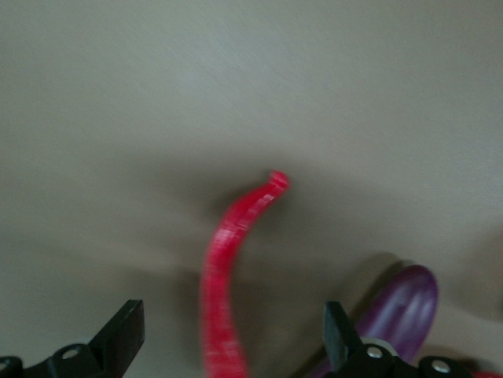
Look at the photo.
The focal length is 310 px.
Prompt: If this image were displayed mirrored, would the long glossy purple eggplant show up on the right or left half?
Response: left

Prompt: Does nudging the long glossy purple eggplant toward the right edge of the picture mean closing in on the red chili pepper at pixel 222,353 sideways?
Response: no

